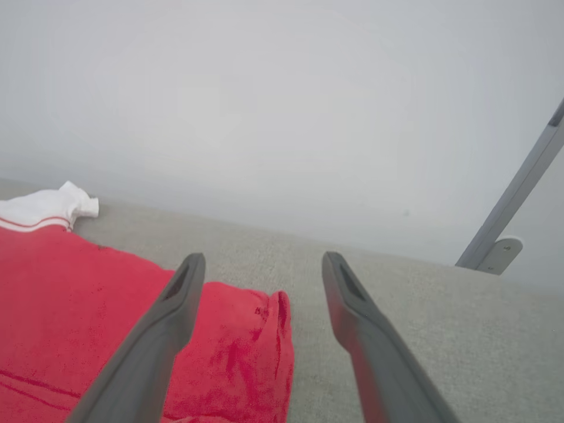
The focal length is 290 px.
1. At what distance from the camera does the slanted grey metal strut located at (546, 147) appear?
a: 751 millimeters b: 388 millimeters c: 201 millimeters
b
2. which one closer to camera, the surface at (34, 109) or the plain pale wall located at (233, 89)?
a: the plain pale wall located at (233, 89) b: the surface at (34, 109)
a
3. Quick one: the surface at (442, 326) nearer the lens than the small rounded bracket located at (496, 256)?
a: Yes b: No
a
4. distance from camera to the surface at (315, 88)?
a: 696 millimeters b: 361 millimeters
b
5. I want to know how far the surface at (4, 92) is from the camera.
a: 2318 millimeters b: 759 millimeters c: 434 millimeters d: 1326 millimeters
c
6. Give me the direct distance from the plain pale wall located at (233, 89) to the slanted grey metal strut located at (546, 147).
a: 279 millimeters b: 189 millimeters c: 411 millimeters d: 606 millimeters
c
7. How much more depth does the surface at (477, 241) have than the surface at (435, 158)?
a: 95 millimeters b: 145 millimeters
a
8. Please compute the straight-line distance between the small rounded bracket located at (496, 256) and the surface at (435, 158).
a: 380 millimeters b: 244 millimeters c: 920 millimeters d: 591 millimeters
b
